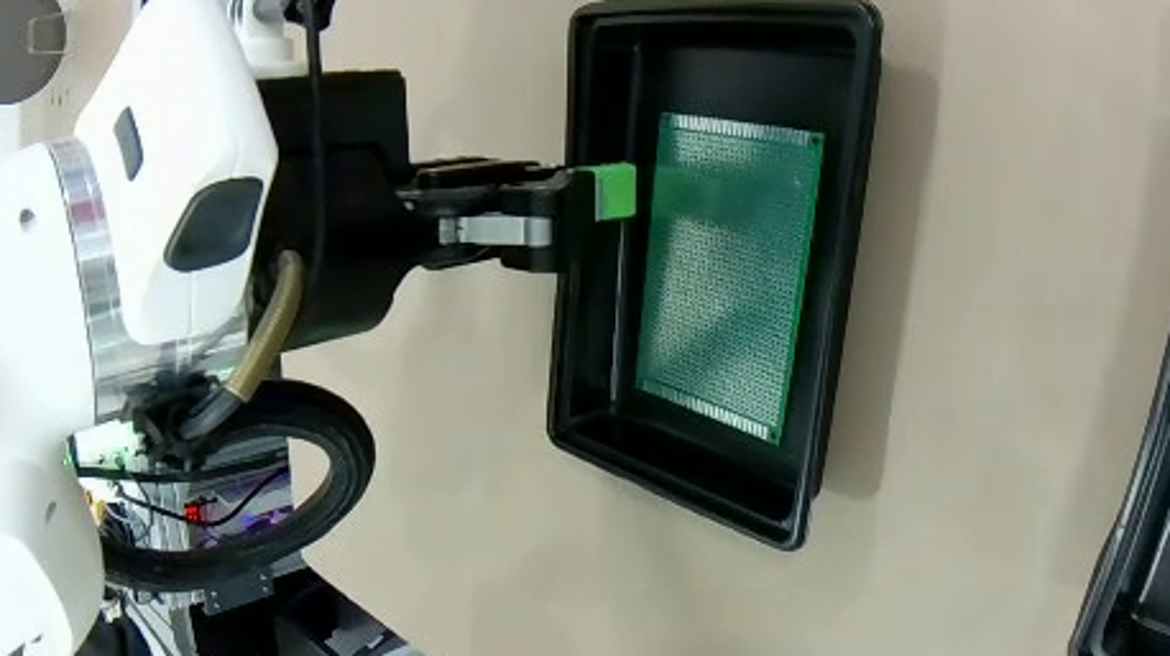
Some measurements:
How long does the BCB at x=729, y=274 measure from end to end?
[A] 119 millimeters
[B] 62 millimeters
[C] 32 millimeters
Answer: A
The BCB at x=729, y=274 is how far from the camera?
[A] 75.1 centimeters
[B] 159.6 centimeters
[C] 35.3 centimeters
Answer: C
